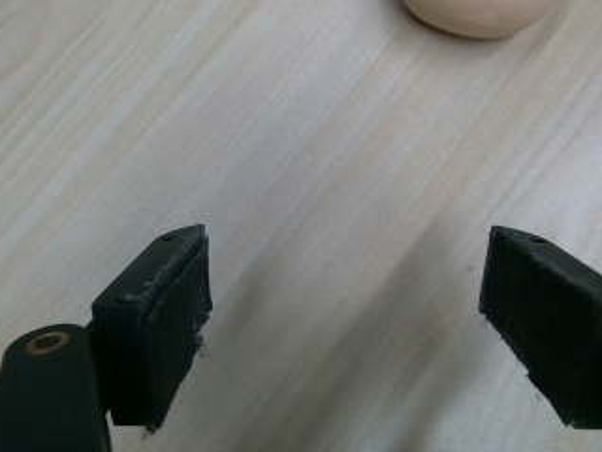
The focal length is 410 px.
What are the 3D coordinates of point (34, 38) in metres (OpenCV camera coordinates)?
(-0.092, -0.065, 0.143)

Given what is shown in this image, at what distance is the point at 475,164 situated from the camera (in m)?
0.13

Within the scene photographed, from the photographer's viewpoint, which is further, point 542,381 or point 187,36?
point 187,36

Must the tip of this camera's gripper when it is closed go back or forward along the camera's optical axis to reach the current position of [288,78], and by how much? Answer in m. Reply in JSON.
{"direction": "forward", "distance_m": 0.023}

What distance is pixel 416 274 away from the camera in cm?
12.2

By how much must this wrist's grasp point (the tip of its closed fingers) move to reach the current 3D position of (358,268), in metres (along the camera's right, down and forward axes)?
(0.005, 0.005, 0.010)

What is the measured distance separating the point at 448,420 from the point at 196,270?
84 millimetres

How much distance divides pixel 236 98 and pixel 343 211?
52 millimetres

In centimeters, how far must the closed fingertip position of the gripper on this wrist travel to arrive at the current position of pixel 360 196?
2.3

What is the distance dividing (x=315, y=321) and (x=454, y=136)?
0.07 meters

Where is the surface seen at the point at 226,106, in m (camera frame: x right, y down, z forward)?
(-0.024, -0.039, 0.135)

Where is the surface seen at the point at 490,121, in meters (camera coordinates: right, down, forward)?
(0.061, -0.034, 0.130)

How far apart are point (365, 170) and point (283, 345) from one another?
0.06 m

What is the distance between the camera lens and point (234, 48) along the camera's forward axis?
0.14 metres

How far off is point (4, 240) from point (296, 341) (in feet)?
0.32

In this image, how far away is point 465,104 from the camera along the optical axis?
131 millimetres

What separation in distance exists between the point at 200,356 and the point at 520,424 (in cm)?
9.4

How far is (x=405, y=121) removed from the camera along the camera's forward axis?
0.13m

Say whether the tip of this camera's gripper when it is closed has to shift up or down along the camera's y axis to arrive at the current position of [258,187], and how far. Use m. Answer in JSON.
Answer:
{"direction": "up", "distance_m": 0.020}

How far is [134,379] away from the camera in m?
0.07

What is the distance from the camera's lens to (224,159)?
13.1 cm

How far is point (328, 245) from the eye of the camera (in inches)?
4.92

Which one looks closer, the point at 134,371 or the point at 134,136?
the point at 134,371

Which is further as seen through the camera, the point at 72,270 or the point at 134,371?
the point at 72,270

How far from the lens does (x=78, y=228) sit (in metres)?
0.13
